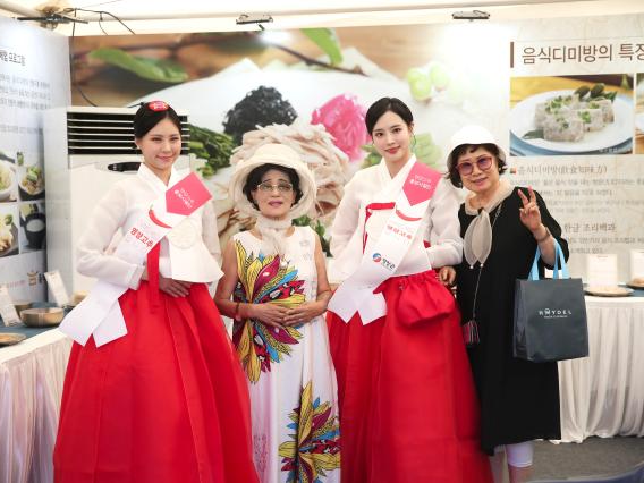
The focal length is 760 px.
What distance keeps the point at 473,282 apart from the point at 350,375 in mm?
541

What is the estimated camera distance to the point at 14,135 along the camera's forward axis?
4029 millimetres

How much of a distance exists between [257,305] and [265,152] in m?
0.53

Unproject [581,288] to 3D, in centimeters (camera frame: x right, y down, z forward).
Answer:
(86, 16, 253)

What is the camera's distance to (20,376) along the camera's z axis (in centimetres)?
283

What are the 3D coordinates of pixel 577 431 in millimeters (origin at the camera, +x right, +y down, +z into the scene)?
(1403, 1042, 4180)

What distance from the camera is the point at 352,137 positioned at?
15.3 ft

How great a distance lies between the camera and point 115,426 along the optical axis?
228cm

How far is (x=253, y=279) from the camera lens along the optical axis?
102 inches

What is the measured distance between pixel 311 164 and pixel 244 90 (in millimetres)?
628

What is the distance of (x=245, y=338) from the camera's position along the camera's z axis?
2.61 metres

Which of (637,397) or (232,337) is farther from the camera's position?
(637,397)

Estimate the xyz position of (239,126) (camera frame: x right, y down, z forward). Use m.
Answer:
(-0.51, -0.72, 4.75)

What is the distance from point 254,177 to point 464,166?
0.74 m

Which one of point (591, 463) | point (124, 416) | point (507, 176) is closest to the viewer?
point (124, 416)

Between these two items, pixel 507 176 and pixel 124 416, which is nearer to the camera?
pixel 124 416

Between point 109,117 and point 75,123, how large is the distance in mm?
184

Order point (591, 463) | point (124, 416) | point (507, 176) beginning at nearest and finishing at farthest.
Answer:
point (124, 416) < point (591, 463) < point (507, 176)

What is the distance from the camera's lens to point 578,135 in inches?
175

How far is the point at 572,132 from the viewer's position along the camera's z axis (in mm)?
4458

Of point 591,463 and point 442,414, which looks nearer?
point 442,414

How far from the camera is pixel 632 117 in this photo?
441 centimetres

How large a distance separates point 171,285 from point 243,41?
2.75 meters
